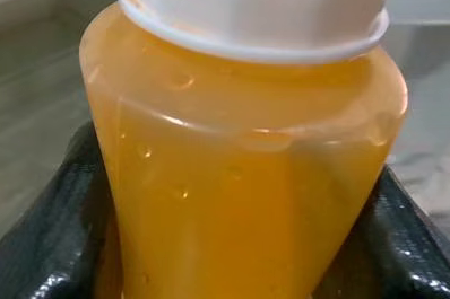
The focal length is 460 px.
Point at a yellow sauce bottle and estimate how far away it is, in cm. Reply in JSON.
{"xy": [219, 61], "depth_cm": 5.9}
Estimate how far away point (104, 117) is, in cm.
6.1
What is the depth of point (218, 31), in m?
0.057
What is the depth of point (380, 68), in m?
0.066
